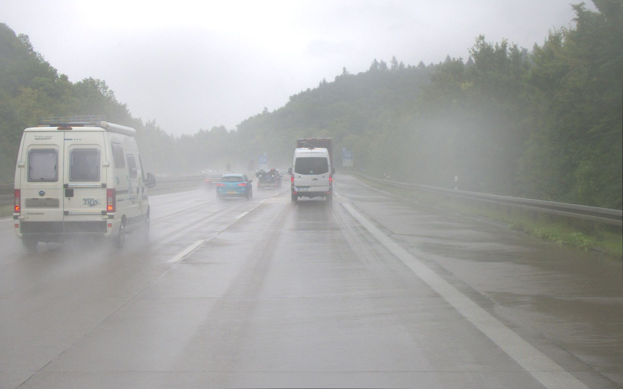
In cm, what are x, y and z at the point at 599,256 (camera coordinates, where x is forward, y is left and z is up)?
(2121, -553, -125)

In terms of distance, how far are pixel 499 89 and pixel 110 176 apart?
166 ft

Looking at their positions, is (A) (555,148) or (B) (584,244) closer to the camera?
(B) (584,244)

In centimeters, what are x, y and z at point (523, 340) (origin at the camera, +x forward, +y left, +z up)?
(1023, -197, -138)

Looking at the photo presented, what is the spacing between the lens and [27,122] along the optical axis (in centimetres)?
2003

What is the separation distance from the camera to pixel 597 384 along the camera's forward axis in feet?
27.1

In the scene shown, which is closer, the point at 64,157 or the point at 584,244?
the point at 64,157

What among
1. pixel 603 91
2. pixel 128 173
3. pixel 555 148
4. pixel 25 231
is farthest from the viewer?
pixel 555 148

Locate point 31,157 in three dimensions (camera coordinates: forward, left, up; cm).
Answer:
(2007, 502, 59)

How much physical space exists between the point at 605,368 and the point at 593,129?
32.9 m

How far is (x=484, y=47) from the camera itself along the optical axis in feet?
231

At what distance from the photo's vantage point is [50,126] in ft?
66.8

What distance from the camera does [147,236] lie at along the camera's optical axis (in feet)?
67.1

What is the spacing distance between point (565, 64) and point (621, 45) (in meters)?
9.52

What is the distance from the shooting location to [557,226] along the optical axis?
27.2 metres

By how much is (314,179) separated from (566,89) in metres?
13.7

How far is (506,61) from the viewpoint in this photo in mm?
69613

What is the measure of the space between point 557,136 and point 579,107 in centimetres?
330

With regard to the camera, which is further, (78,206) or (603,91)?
(603,91)

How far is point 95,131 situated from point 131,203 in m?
2.05

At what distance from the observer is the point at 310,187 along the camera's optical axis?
170 feet

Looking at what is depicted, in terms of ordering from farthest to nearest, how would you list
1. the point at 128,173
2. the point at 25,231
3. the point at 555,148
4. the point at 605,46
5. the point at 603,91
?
the point at 555,148 → the point at 603,91 → the point at 605,46 → the point at 128,173 → the point at 25,231

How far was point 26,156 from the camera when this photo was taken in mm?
20065
